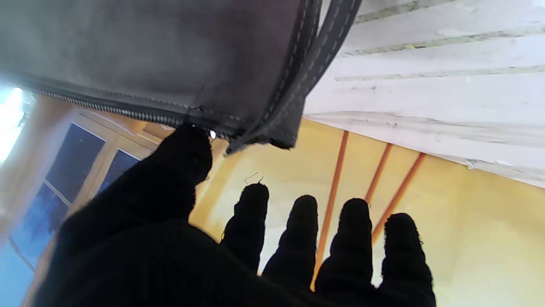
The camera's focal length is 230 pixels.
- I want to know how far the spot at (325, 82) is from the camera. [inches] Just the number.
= 13.8
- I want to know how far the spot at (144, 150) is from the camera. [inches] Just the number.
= 25.8
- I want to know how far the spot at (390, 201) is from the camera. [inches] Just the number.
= 17.0
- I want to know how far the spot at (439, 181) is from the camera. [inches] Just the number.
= 16.7
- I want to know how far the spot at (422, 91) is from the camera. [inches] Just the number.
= 11.0
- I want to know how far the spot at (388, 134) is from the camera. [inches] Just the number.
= 17.5
